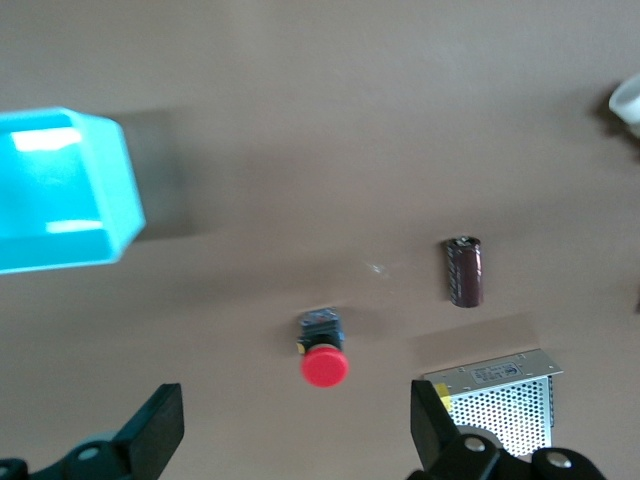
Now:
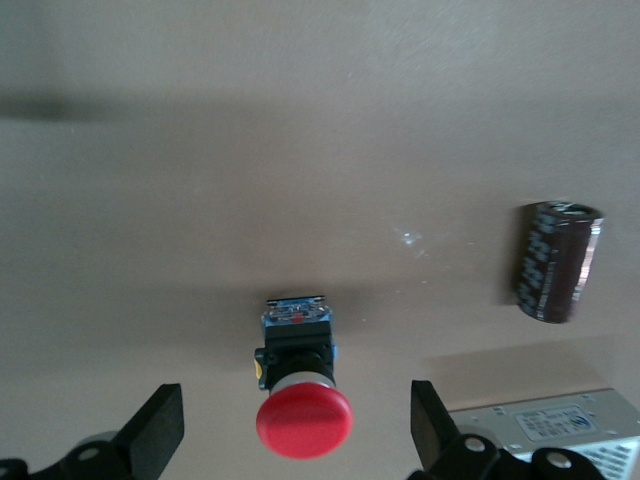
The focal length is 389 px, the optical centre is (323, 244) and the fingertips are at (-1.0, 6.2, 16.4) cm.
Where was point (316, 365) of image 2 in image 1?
[329, 340]
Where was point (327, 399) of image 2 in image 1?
[335, 356]
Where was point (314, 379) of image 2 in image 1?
[328, 346]
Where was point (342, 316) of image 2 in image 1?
[347, 317]
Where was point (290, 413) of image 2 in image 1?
[316, 363]
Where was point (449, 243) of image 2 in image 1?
[401, 268]
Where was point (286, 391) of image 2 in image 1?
[313, 352]
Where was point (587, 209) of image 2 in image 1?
[474, 240]
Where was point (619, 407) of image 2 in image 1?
[540, 359]
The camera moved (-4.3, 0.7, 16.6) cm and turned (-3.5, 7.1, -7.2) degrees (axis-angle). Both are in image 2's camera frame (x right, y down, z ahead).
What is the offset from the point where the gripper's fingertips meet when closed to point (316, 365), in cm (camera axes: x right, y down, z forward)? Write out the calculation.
Match in image 1: (329, 340)
Lens distortion: small
With the camera's turn undone = (329, 340) rotated by (3.5, -7.1, 7.2) degrees = (270, 313)
Parallax in y = 313 - 365 = -52 px
Pixels from centre = 313 - 244 = 69 px
Depth = (focal length · move down - pixels from centre · move ahead) / parallax = (389 · 0.7 - 69 · 16.6) / (-52) = (272.3 - 1145.4) / (-52) = -873.1 / (-52) = 16.8 cm
Right of the camera = (x - centre x) · depth / focal length = (316 - 323) · 16.8 / 389 = -0.3 cm
Down from the camera = (y - centre y) · depth / focal length = (365 - 244) · 16.8 / 389 = 5.2 cm
From the fingertips = (right, down, depth) - fingertips = (-0.3, 5.2, 16.8) - (-1.0, 6.2, 16.4) = (0.7, -1.0, 0.4) cm
If I closed now, would that point be between the fingertips? maybe
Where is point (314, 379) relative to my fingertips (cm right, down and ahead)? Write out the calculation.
Match in image 1: (328, 346)
Lens distortion: small
With the camera's turn undone = (328, 346) rotated by (3.5, -7.1, 7.2) degrees = (269, 319)
Parallax in y = 319 - 379 = -60 px
Pixels from centre = 319 - 244 = 75 px
Depth = (focal length · move down - pixels from centre · move ahead) / parallax = (389 · 0.7 - 75 · 16.6) / (-60) = (272.3 - 1245) / (-60) = -972.7 / (-60) = 16.2 cm
Right of the camera = (x - centre x) · depth / focal length = (314 - 323) · 16.2 / 389 = -0.4 cm
Down from the camera = (y - centre y) · depth / focal length = (379 - 244) · 16.2 / 389 = 5.6 cm
From the fingertips = (right, down, depth) - fingertips = (-0.4, 5.6, 16.2) - (-1.0, 6.2, 16.4) = (0.6, -0.6, -0.2) cm
If I closed now, would that point be between the fingertips? yes
